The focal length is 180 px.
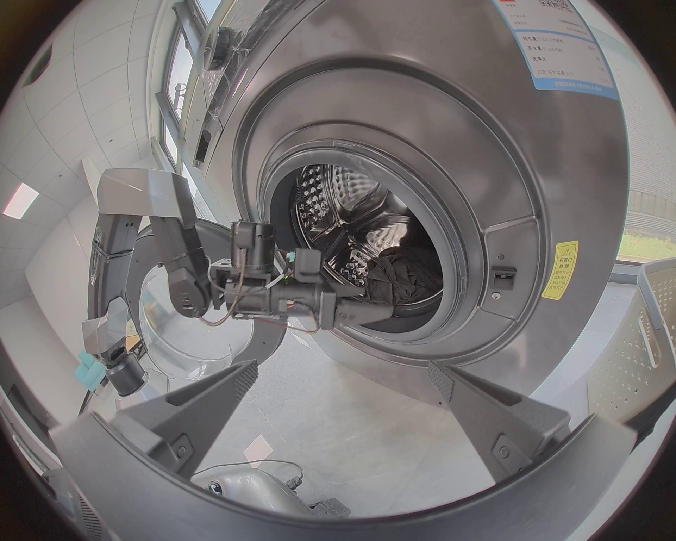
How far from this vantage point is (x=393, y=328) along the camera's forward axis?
0.307 metres

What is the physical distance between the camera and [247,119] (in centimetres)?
16.7

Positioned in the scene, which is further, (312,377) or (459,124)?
(312,377)

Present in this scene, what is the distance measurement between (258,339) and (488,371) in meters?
0.482

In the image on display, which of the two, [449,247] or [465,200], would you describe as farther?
[449,247]

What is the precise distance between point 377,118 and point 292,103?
0.087 meters

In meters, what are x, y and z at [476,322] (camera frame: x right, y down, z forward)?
(0.154, 0.059, 0.171)

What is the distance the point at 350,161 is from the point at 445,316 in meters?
0.195

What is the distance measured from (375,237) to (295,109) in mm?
470

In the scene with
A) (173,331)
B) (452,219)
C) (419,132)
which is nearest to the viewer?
(419,132)

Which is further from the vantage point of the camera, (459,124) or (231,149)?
(231,149)

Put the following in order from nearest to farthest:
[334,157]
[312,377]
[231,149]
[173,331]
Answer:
1. [334,157]
2. [231,149]
3. [173,331]
4. [312,377]

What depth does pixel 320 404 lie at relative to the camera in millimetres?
536

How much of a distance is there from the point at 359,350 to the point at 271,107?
1.522 feet

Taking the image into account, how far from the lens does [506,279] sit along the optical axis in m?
0.124

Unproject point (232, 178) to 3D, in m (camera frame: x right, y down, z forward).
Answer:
(-0.182, -0.158, 0.267)

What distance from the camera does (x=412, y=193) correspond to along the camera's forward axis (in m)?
0.134

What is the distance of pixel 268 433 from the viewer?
0.492 m

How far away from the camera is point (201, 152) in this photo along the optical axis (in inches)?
10.47

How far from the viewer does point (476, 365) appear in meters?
0.200

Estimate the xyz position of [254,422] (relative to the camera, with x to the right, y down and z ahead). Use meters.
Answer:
(-0.324, 0.590, 0.541)

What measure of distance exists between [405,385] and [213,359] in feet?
1.706

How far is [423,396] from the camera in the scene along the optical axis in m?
0.380
